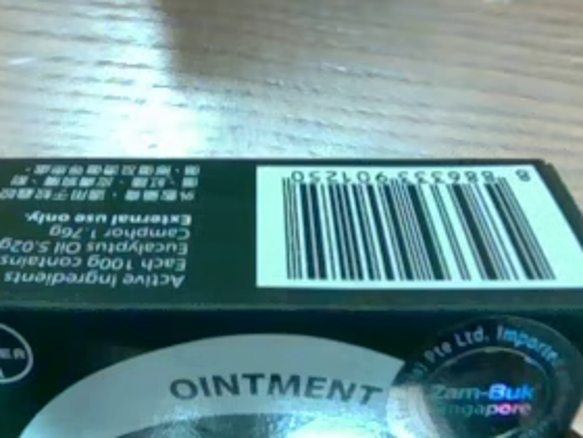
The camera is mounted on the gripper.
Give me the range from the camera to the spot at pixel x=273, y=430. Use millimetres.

63 millimetres

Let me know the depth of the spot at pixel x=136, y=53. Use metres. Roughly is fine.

0.15 metres

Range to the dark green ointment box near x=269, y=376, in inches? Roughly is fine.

2 inches

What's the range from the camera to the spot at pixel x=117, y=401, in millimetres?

60 millimetres

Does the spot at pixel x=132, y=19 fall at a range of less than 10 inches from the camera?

yes

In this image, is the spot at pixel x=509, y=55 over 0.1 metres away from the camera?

yes

